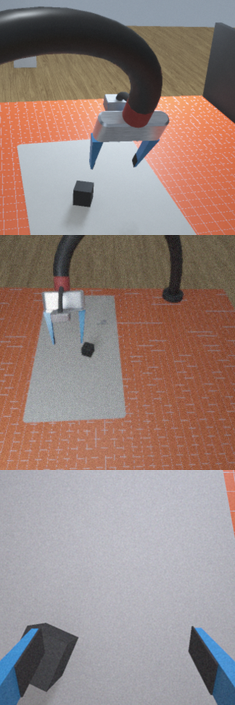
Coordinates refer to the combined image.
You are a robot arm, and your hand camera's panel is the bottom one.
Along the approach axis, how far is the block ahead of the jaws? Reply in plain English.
Looks like 21mm.

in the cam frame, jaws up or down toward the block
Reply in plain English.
Down.

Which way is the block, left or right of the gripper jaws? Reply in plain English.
Confirmed: left.

